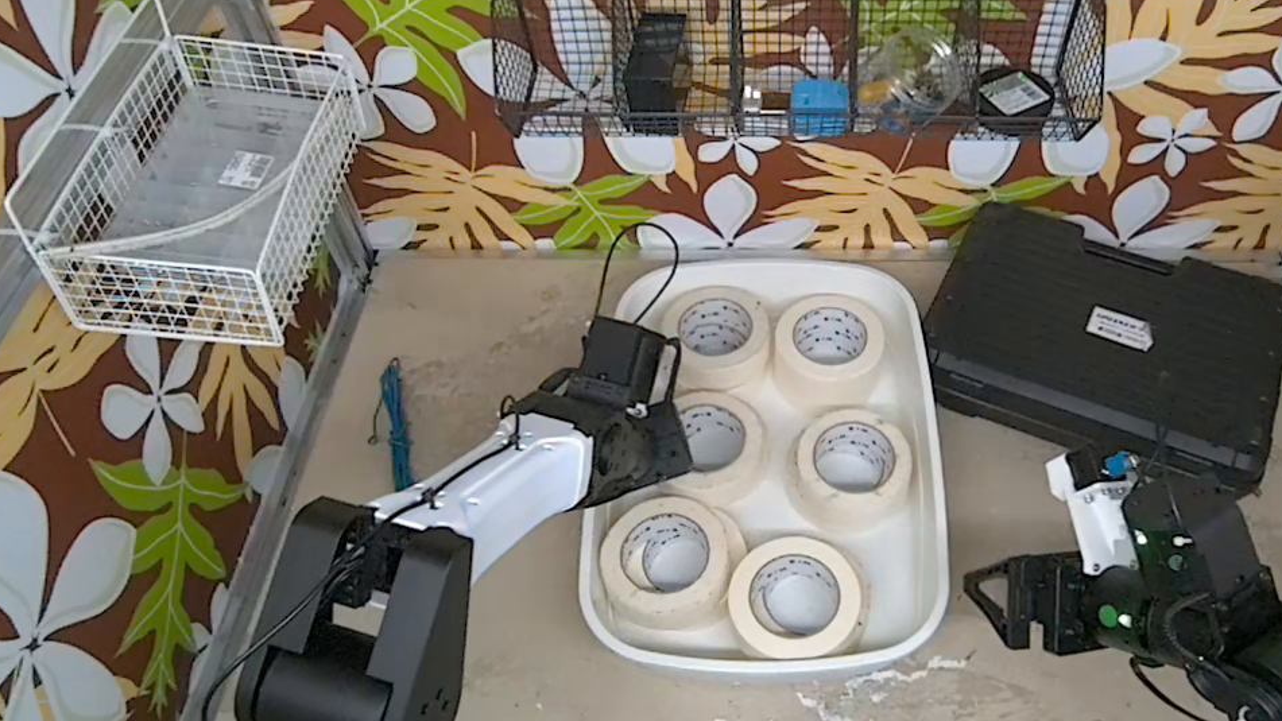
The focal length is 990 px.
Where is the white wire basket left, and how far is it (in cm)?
(181, 175), 80.5 cm
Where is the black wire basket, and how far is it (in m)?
(639, 46), 1.015 m
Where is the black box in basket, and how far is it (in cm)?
(655, 47), 101.8 cm
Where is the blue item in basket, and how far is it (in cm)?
(821, 107), 96.9 cm
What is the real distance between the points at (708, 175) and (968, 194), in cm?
31.7
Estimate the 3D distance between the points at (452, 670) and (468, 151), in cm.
79.5
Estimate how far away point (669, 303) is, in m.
1.10
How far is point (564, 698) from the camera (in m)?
0.89
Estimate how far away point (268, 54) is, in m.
0.85
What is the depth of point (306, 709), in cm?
48.7
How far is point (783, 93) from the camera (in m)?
1.00
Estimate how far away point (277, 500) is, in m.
1.07
